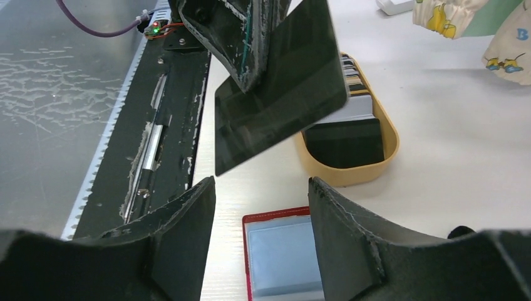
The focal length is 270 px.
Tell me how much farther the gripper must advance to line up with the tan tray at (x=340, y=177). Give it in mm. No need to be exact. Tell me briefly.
Estimated 73 millimetres.
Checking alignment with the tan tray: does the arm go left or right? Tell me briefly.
Going by the photo, right.
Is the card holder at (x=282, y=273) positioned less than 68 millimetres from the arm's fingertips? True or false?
false
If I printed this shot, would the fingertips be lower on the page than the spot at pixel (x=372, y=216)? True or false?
False.
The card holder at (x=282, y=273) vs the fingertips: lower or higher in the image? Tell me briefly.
In the image, the card holder at (x=282, y=273) appears lower than the fingertips.
